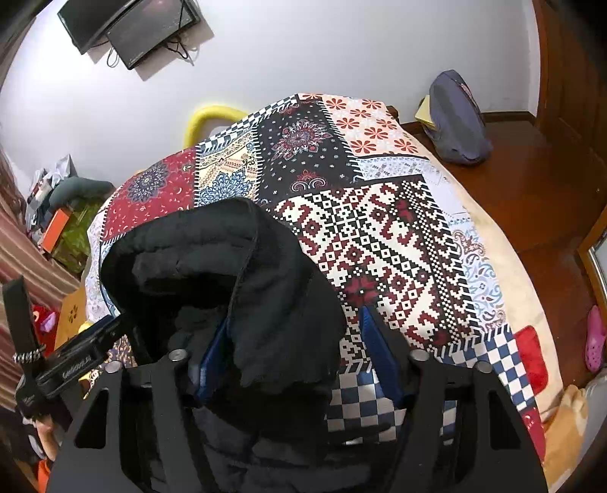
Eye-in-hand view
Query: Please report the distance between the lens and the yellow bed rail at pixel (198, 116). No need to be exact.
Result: Maybe 96 centimetres.
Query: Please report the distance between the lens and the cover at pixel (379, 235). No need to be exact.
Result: Maybe 26 centimetres.
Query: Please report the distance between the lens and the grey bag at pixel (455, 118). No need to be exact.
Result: Maybe 77 centimetres.
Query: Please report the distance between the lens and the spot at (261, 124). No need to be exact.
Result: Maybe 42 centimetres.
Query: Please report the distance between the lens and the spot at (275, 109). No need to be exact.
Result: Maybe 42 centimetres.
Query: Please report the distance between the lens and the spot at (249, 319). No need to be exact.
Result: Maybe 9 centimetres.
